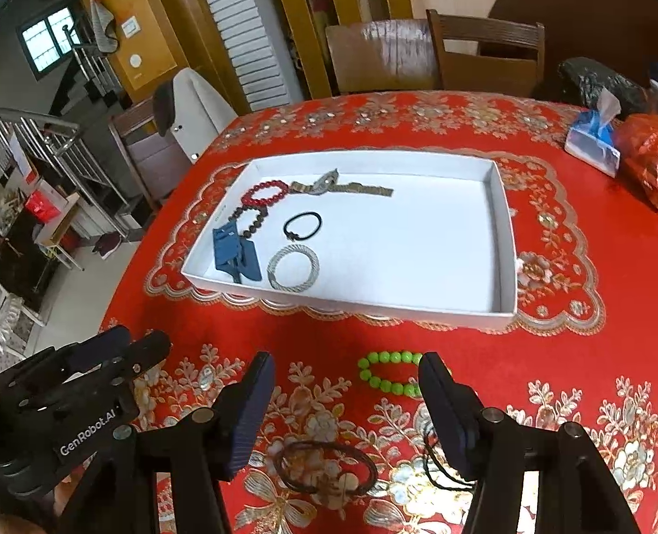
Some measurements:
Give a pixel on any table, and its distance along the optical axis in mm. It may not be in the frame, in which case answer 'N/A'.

(575,363), 174 mm

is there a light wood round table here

No.

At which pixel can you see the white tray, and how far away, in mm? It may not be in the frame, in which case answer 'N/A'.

(504,241), 244 mm

